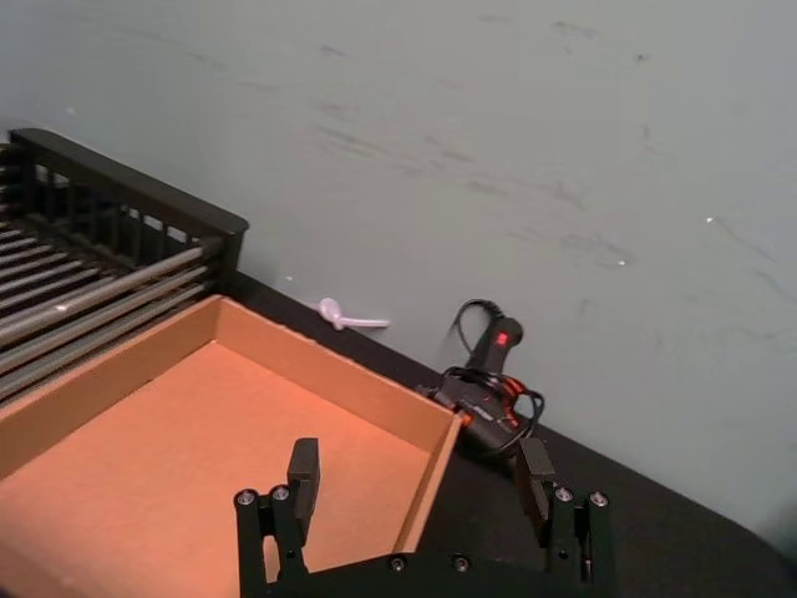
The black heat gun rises 7.4 cm from the table.
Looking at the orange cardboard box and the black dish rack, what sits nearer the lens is the orange cardboard box.
